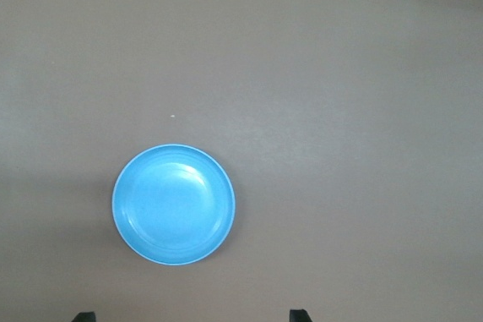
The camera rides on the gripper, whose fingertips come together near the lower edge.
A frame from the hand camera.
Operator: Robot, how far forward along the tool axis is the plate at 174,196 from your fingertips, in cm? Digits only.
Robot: 38.1
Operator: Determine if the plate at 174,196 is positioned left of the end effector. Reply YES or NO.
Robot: YES.
